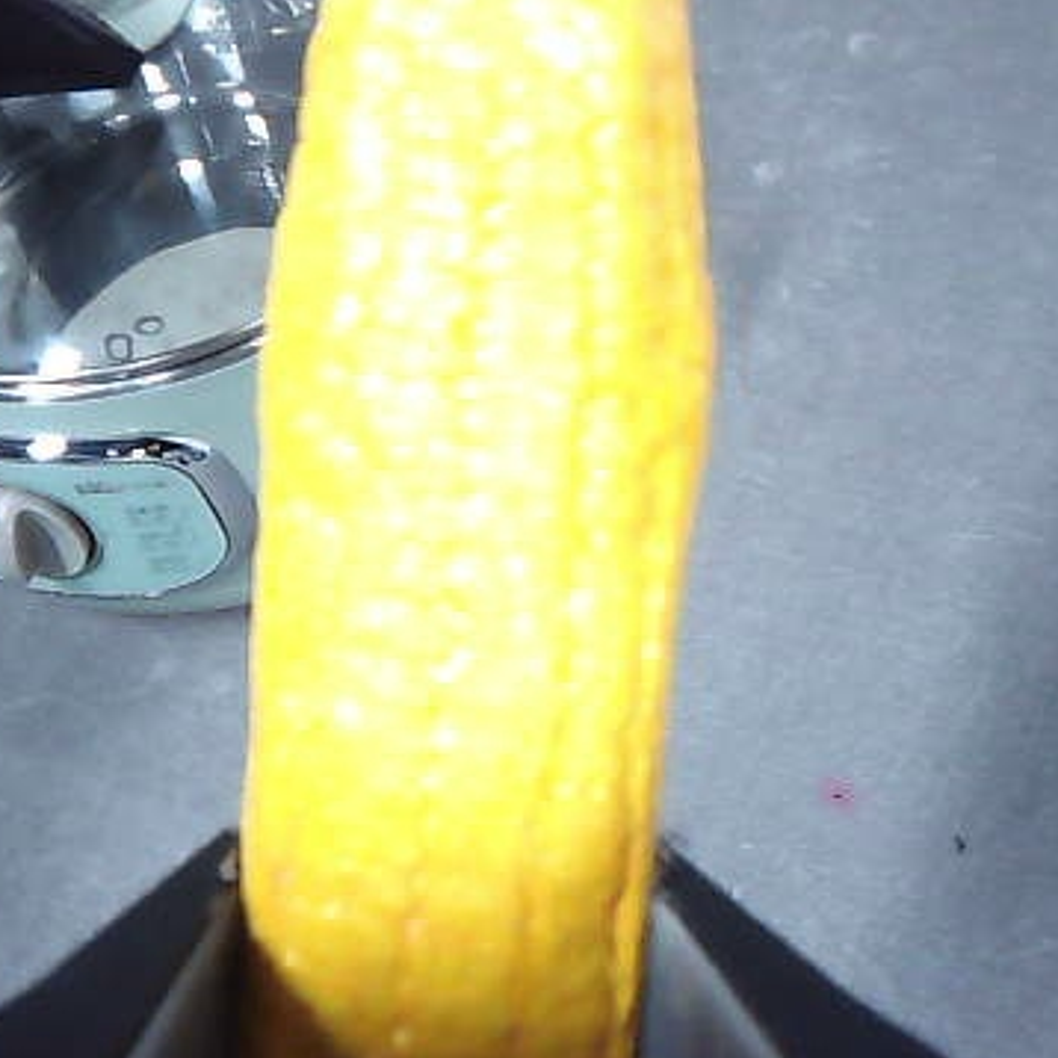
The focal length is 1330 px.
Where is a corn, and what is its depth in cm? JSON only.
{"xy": [474, 557], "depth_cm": 9.8}
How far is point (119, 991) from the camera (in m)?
0.094
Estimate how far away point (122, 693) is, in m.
0.460
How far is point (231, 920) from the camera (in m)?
0.110
